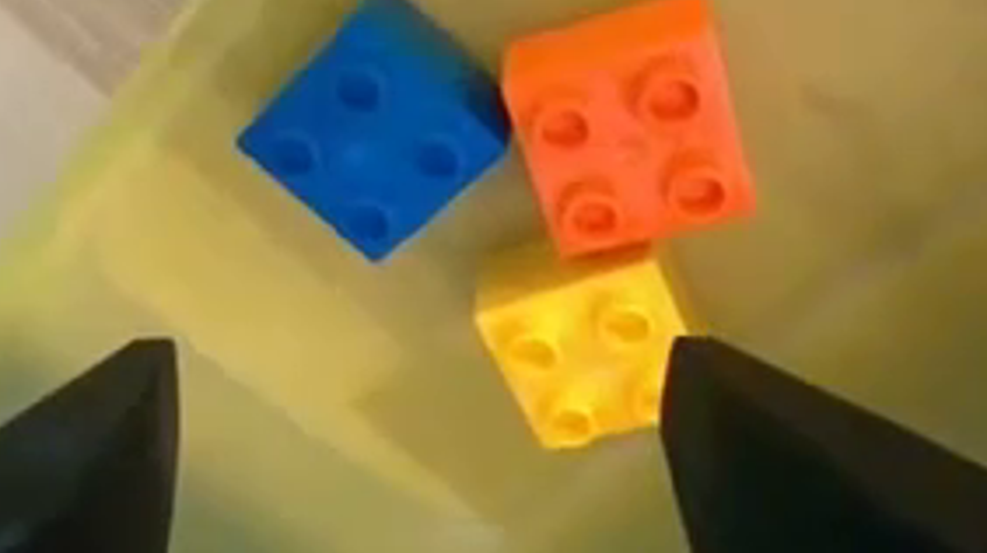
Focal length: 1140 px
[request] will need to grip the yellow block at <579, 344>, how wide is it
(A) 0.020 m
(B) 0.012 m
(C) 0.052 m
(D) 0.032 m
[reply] D
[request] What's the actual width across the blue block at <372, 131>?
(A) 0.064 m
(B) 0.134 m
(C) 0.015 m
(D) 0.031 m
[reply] D
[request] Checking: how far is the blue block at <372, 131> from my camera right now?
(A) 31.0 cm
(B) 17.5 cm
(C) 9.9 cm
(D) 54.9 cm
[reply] B
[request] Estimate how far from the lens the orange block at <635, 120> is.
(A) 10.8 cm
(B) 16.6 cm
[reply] B
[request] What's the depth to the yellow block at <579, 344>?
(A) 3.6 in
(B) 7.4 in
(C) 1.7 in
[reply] B
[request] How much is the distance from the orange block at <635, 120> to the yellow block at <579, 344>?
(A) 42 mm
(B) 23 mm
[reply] A
